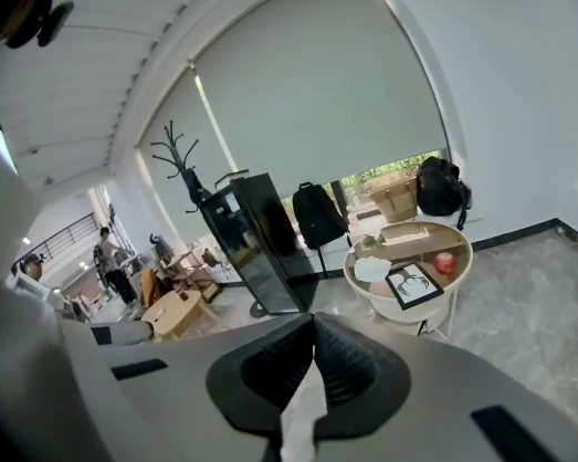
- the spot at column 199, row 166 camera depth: 1.8 m
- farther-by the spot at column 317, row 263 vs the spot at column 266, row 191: 0.3 m
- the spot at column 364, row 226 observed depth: 1.3 m
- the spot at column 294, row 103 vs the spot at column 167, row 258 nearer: The spot at column 294, row 103
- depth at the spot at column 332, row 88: 1.0 m
